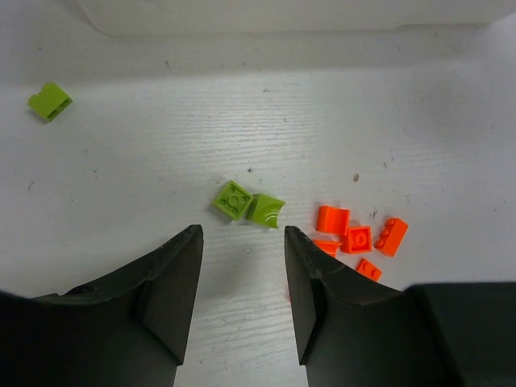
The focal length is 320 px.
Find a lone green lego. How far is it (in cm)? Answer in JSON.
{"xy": [50, 101], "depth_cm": 14.8}
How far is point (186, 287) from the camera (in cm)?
11.6
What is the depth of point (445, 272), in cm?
22.1
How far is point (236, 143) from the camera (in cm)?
18.0
